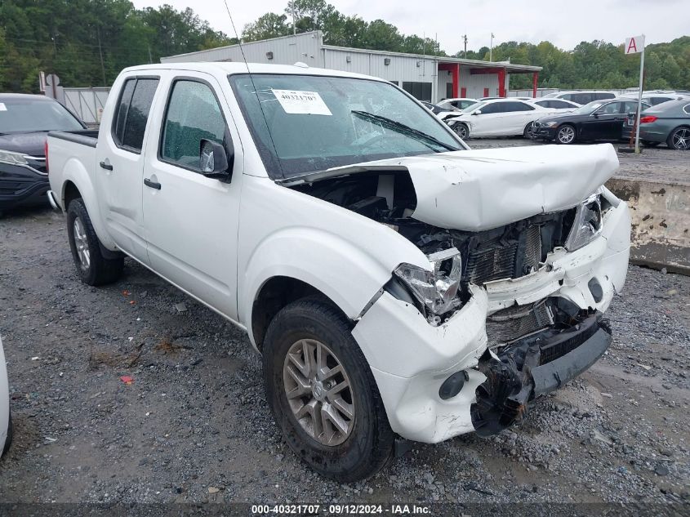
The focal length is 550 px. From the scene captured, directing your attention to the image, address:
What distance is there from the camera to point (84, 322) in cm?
458

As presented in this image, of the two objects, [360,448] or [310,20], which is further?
[310,20]

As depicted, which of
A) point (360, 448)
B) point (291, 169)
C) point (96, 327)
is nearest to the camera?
point (360, 448)

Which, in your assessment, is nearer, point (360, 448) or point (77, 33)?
point (360, 448)

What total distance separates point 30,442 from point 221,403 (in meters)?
1.03

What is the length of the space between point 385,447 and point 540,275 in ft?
3.87

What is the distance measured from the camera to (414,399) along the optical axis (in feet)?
7.26

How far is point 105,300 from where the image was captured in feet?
16.4

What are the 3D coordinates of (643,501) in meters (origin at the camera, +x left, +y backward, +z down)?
(-1.37, -2.53, 1.12)

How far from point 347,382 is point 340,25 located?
3294 inches

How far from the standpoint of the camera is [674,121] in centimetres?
1553

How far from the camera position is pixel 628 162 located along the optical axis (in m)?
12.6

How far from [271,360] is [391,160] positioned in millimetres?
1210

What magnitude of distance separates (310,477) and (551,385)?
48.6 inches

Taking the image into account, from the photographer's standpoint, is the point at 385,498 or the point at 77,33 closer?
the point at 385,498

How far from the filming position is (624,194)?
18.7 feet

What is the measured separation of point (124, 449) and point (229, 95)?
2.05 metres

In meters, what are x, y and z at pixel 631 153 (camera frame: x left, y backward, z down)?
(-7.86, -15.13, -2.89)

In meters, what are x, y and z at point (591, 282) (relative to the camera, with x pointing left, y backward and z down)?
(-1.40, -3.12, 0.13)

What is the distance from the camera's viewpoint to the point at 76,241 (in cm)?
538

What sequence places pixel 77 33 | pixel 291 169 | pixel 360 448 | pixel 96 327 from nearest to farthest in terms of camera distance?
pixel 360 448 → pixel 291 169 → pixel 96 327 → pixel 77 33

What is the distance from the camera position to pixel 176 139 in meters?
3.69

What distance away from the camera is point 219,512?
8.23 feet
